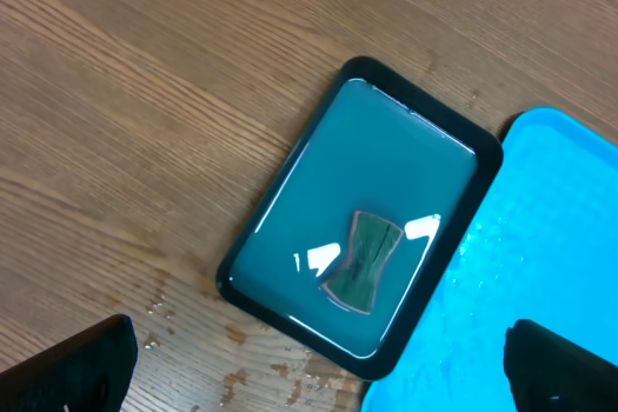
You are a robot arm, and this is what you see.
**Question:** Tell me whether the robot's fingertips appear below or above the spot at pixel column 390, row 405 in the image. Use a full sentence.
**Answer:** The robot's fingertips appear above the spot at pixel column 390, row 405 in the image.

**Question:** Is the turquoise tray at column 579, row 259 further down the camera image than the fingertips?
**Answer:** No.

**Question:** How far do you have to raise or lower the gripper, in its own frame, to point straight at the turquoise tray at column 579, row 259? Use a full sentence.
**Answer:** For the arm to point straight at the turquoise tray at column 579, row 259, its up/down shift in the gripper's frame is 17.3 centimetres down.

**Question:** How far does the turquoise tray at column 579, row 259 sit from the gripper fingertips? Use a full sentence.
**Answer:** The separation between the fingertips and the turquoise tray at column 579, row 259 measures 43.8 centimetres.

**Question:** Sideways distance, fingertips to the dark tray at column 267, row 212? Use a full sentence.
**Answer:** I need to move sideways to line up with the dark tray at column 267, row 212, and the move is 5.4 centimetres left.

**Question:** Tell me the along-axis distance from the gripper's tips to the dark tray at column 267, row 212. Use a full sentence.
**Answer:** Looking down the gripper's axis, the fingertips are behind the dark tray at column 267, row 212 by 27.0 centimetres.

